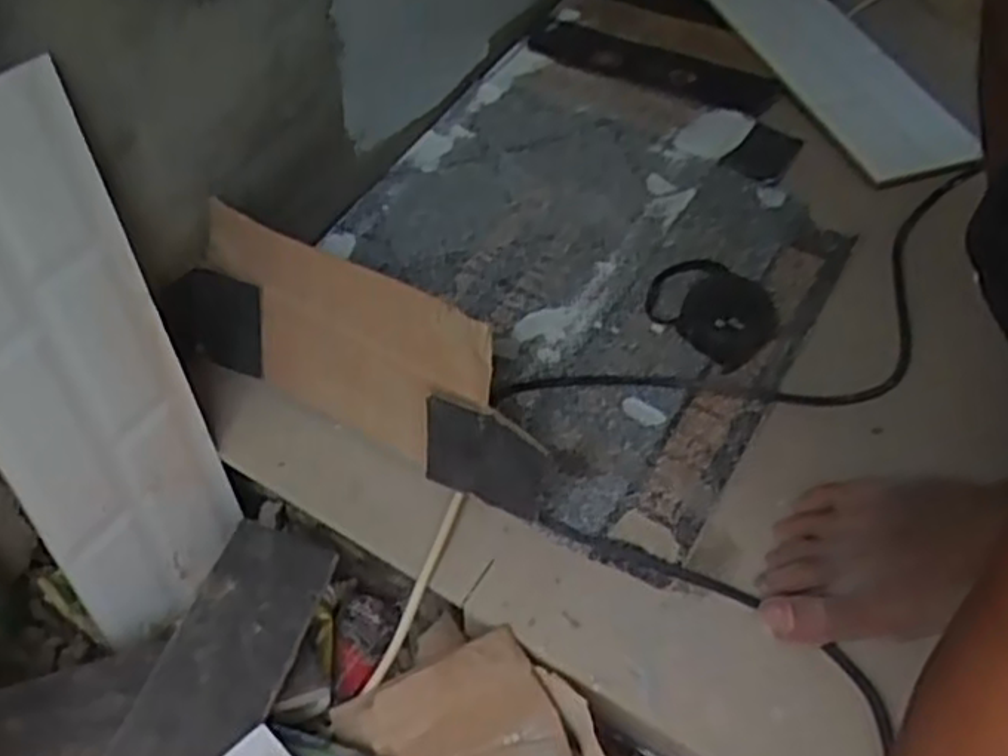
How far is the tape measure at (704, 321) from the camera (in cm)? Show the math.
Edge pixels: (660, 271), (767, 344)
Actual size ≈ 10.3 cm
Size in the image = √((767 - 660)² + (344 - 271)²) = 130 px
Focal length ≈ 900 px
Depth = focal length · actual size / size in the image = 900 · 10.3 / 130 = 71.3 cm
